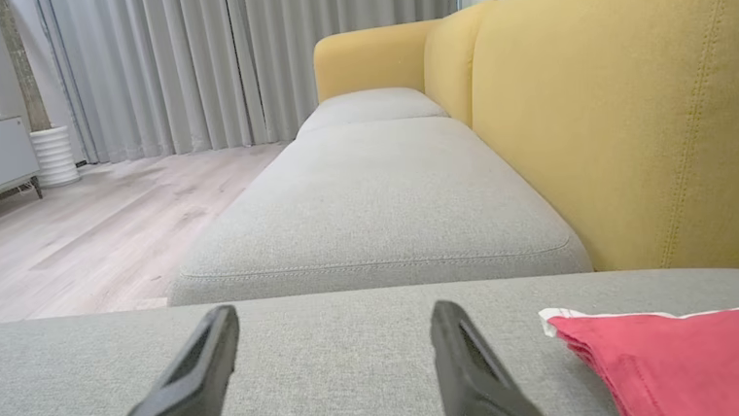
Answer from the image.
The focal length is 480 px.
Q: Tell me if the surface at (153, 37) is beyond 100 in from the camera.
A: yes
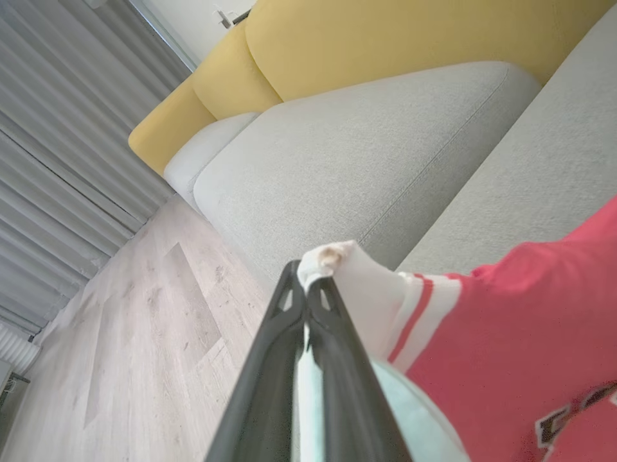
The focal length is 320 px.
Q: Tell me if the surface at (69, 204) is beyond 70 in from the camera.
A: yes
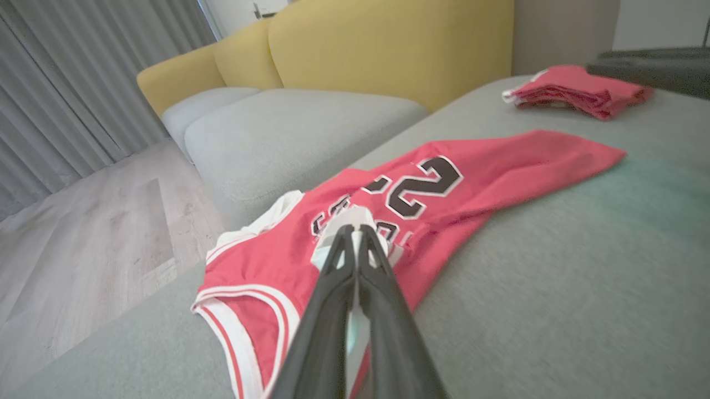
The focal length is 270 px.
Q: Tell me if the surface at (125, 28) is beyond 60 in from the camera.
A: yes
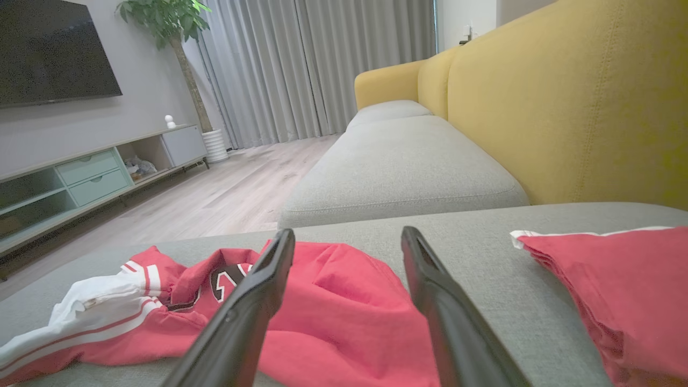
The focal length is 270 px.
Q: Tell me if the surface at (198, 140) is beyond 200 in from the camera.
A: no
